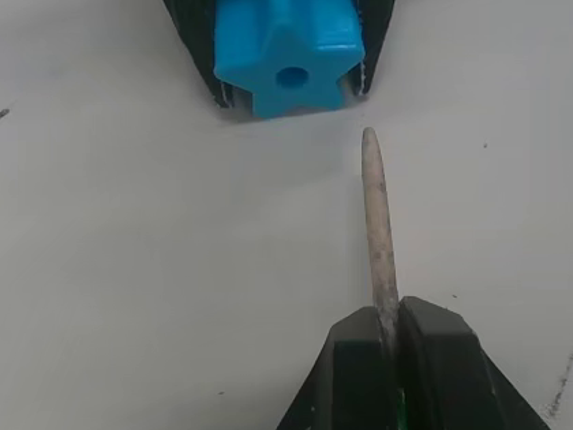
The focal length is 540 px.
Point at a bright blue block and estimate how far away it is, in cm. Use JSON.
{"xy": [289, 40], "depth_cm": 11.1}
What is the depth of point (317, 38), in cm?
11.5
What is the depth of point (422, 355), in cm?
7.5
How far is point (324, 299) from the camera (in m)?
0.12
